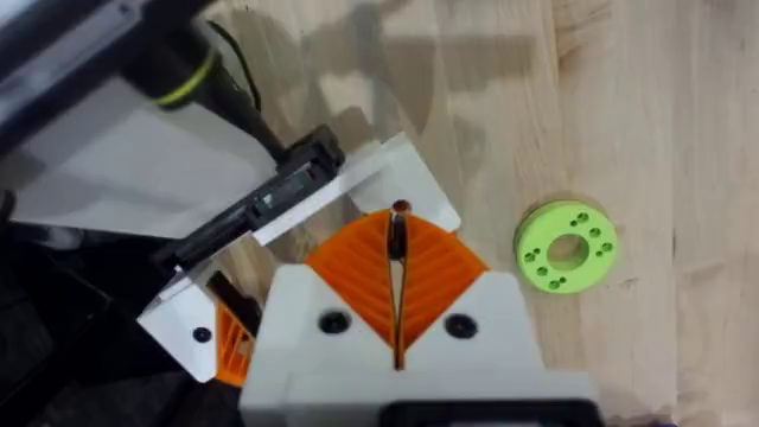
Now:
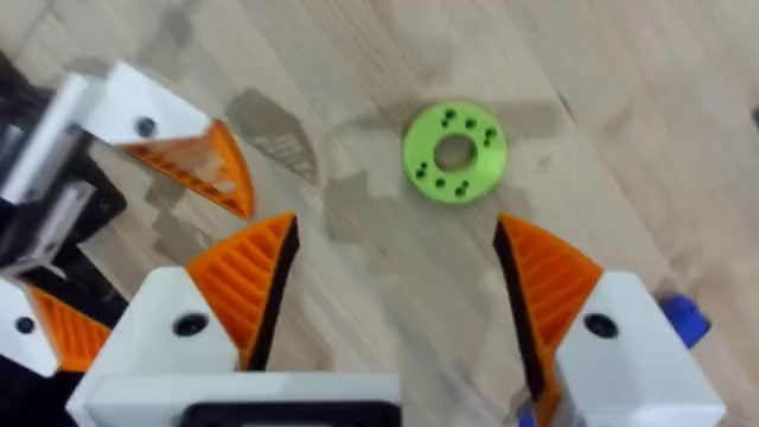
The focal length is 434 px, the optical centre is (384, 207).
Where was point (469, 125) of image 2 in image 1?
[592, 232]
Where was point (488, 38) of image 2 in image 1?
[644, 161]
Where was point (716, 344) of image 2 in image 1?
out of view
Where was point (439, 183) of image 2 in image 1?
[541, 270]
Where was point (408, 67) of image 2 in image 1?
[563, 155]
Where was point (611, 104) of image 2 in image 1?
[709, 259]
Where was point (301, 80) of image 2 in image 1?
[460, 123]
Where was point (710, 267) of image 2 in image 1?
[707, 409]
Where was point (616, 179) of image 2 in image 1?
[677, 318]
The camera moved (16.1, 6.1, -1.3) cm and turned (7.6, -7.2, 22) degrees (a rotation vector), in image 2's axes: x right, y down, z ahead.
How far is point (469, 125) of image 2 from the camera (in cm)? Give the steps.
In image 1: (592, 232)
Lens distortion: small
With the camera's turn undone = (592, 232) rotated by (-7.6, 7.2, -22) degrees = (669, 195)
Shift in x = 669 − 469 = 200 px
Pixels from centre = 669 − 384 = 285 px
Depth = (focal length × move right − pixels from centre × move ahead) ÷ shift = (434 × 16.1 − 285 × (-1.3)) ÷ 200 = (6987.4 − (-370.5)) ÷ 200 = 7357.9 ÷ 200 = 36.8 cm
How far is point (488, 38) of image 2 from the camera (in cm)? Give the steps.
In image 1: (644, 161)
Lens distortion: small
With the camera's turn undone = (644, 161) rotated by (-7.6, 7.2, -22) degrees = (688, 105)
Shift in x = 688 − 488 = 200 px
Pixels from centre = 688 − 384 = 304 px
Depth = (focal length × move right − pixels from centre × move ahead) ÷ shift = (434 × 16.1 − 304 × (-1.3)) ÷ 200 = (6987.4 − (-395.2)) ÷ 200 = 7382.6 ÷ 200 = 36.9 cm
